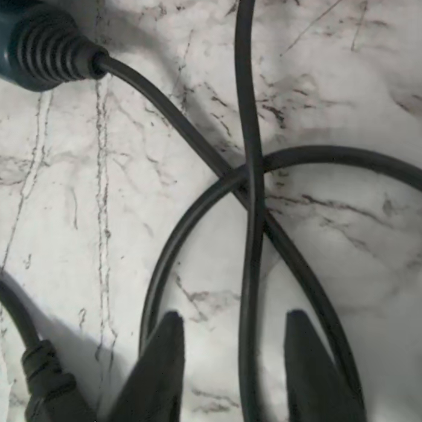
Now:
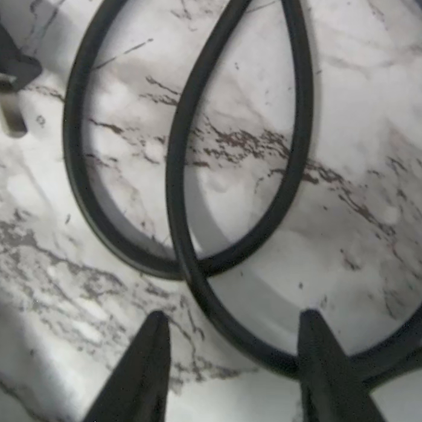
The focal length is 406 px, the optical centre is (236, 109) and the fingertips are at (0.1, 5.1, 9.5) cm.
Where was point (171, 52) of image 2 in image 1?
[203, 358]
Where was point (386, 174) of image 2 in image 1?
out of view
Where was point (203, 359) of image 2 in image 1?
out of view
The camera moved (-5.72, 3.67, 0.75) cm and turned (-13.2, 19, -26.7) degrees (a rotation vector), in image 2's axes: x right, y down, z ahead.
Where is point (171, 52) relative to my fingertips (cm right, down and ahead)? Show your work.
Match in image 1: (203, 358)
Lens distortion: small
Without the rotation = (203, 358) rotated by (13.2, -19, 26.7) degrees = (-21, 196)
Shift in x = -21 - 171 = -192 px
Pixels from centre = -21 - 236 = -257 px
Depth = (focal length * move right - pixels from centre * move ahead) / shift = (406 * (-5.72) - (-257) * 0.75) / (-192) = (-2322.32 - (-192.75)) / (-192) = -2129.57 / (-192) = 11.1 cm
Right of the camera: about -1.8 cm
Down from the camera: about -1.4 cm
Offset = (right, down, depth) - fingertips = (-1.8, -1.4, 11.1) - (0.1, 5.1, 9.5) = (-1.9, -6.5, 1.6) cm
Is that point where the fingertips would close? no
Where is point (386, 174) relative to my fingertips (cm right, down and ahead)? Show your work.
Match in image 1: out of view, so can't triangulate
Depth: about 11.1 cm
Right of the camera = (x - centre x) * depth / focal length = (386 - 236) * 11.1 / 406 = 4.1 cm
Down from the camera = (y - centre y) * depth / focal length = (174 - 109) * 11.1 / 406 = 1.8 cm
Offset = (right, down, depth) - fingertips = (4.1, 1.8, 11.1) - (0.1, 5.1, 9.5) = (4.0, -3.3, 1.6) cm
Is that point where the fingertips would close? no
